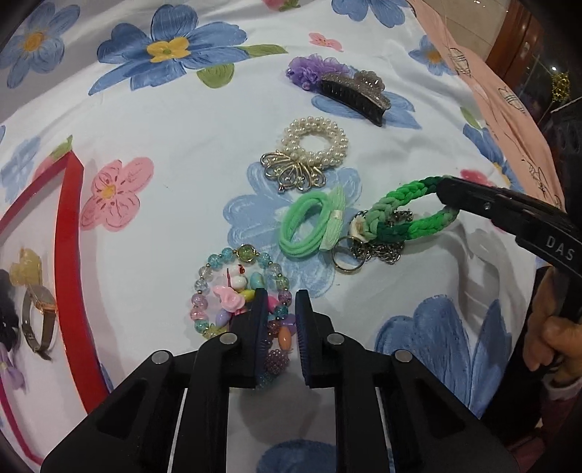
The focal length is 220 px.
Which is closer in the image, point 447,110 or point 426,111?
point 426,111

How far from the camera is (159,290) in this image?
0.122 metres

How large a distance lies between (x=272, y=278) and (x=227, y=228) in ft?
0.145

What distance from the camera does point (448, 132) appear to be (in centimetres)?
24.6

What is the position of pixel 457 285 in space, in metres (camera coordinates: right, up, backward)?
(0.135, -0.035, -0.129)

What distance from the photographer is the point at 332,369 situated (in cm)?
6.9

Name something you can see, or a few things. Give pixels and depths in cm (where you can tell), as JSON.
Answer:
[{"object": "colourful bead bracelet", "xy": [239, 291]}, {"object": "red tray", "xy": [71, 233]}, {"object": "watch", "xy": [38, 316]}, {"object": "pearl bracelet", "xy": [312, 145]}, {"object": "floral bedspread", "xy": [189, 138], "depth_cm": 17.4}, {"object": "light green hair tie", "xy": [309, 229]}]

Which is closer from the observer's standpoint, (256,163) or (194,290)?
(194,290)

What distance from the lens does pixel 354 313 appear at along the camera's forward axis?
12.5cm

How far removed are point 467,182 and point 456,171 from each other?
135mm

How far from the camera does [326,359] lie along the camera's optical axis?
73 millimetres

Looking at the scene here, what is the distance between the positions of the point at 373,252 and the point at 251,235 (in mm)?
83

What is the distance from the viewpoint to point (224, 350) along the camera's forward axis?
0.068 metres

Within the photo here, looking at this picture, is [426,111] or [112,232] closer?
[112,232]

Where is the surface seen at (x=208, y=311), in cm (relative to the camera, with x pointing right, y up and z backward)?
(-4.1, -4.1, -12.0)

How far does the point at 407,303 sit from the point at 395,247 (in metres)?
0.042

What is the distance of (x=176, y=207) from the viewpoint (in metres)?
0.147

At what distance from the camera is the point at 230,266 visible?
133mm
